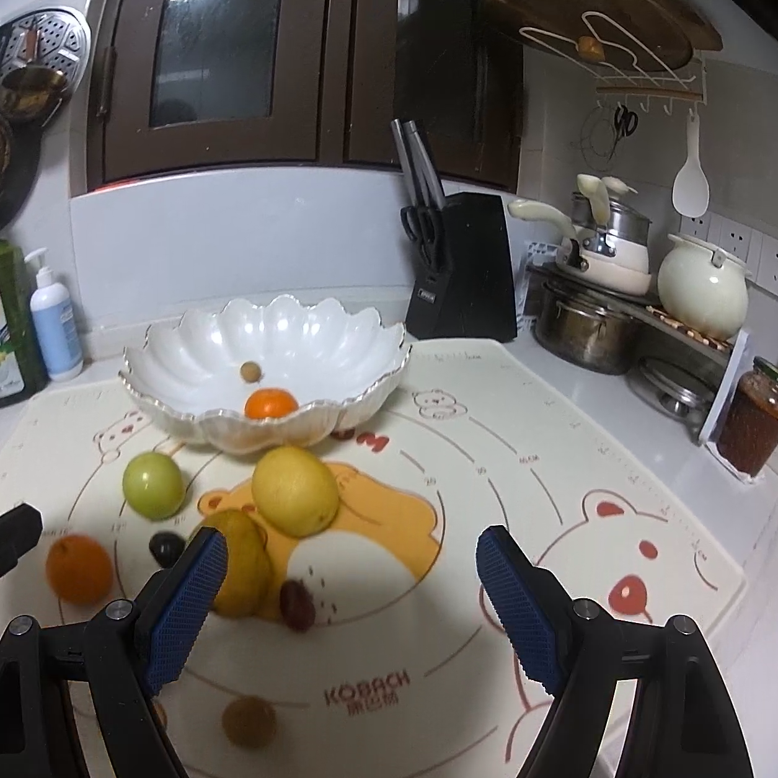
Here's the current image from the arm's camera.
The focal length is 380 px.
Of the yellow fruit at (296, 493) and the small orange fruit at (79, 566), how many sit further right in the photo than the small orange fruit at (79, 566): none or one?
One.
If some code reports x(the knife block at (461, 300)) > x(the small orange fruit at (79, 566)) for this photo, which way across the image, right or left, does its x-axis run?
Right.
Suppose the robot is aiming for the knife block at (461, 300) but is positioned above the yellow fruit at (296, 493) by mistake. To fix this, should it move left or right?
Right.
